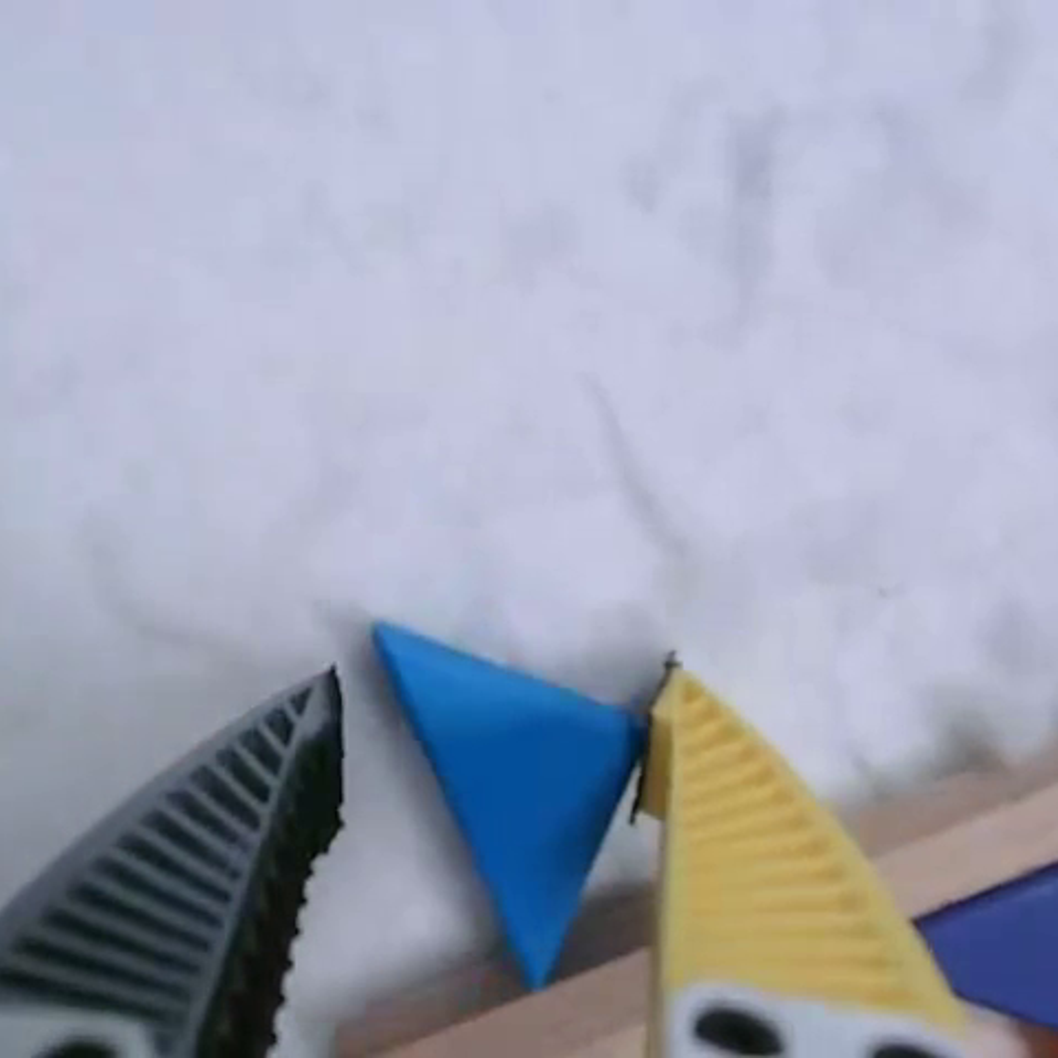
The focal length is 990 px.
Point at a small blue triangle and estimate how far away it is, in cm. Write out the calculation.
Position in the image: (519, 770)
Opposite edges: (450, 809), (646, 719)
Size in the image = sqrt((646 - 450)**2 + (809 - 719)**2) = 216 px
Physical size ~ 2.5 cm
Distance = focal length * physical size / size in the image = 990 * 2.5 / 216 = 11.5 cm
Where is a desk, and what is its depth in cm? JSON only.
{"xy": [360, 331], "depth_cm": 11.3}
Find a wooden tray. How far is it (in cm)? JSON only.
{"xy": [1021, 823], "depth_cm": 11.4}
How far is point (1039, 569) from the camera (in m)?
0.117
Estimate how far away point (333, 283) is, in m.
0.112
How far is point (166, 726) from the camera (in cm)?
12.2
